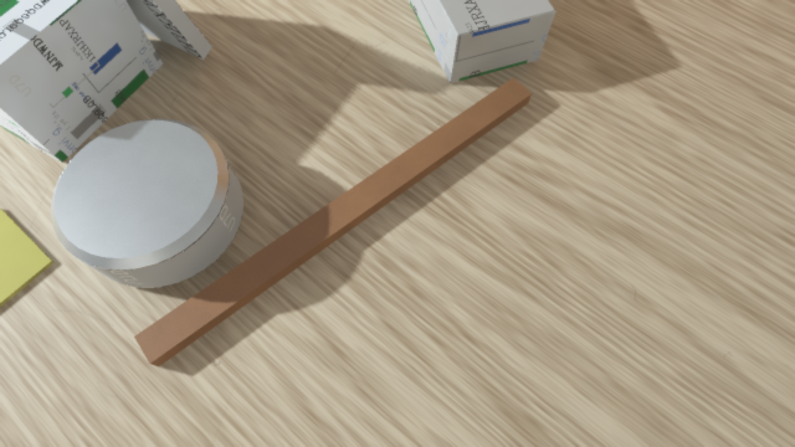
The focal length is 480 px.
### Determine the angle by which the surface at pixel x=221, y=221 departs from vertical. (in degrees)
About 1°

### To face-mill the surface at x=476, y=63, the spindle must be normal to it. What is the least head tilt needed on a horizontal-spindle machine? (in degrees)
About 0°

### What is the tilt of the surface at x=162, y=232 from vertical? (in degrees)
About 90°

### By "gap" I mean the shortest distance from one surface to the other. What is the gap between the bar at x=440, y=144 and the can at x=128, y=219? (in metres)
About 0.011 m

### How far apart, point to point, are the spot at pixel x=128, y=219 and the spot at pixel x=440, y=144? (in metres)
About 0.164 m

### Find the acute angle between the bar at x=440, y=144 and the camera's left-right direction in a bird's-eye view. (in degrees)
About 39°

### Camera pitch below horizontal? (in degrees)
About 64°

